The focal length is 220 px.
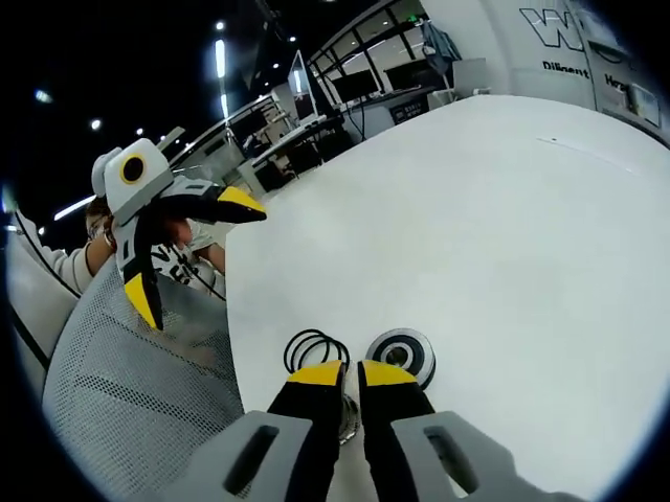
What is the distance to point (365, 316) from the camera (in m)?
0.170

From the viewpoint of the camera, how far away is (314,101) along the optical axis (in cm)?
54.6

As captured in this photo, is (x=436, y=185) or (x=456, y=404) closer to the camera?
(x=456, y=404)

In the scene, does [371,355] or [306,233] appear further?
[306,233]

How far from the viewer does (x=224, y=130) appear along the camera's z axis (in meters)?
3.843

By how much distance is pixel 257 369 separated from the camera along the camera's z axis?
0.173 metres

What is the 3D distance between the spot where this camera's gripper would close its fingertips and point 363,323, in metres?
0.044

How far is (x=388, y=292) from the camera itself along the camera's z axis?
178 millimetres

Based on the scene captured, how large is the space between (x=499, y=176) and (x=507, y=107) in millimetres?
532

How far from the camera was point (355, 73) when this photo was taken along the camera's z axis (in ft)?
6.548

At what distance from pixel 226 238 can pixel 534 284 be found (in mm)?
559

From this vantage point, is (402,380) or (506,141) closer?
(402,380)

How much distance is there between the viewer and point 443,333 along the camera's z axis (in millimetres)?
133

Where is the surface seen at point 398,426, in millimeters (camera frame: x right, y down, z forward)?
(16, 52, 53)

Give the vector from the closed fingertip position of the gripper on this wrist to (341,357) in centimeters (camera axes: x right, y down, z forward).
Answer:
(-0.7, 1.2, 2.6)

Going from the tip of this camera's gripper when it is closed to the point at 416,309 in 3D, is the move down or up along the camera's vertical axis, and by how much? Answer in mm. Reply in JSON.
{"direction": "up", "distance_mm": 23}

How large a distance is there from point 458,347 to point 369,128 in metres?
2.344

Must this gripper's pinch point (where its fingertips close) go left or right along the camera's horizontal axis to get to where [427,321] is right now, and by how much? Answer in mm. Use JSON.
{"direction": "right", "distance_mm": 54}

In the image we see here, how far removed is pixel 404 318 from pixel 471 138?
386mm

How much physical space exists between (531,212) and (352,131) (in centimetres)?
234.9

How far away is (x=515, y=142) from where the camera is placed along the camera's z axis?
0.265 metres

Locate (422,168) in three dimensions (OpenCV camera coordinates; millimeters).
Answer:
(120, -138, 313)

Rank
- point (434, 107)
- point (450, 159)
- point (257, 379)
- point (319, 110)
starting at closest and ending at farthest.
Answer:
point (257, 379) → point (450, 159) → point (319, 110) → point (434, 107)

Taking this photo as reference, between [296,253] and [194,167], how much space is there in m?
5.464

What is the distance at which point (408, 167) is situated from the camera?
0.335 meters

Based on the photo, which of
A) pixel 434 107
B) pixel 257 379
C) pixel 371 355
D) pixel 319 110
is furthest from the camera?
pixel 434 107

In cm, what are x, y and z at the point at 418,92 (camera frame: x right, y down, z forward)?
(71.3, -162.1, 165.6)
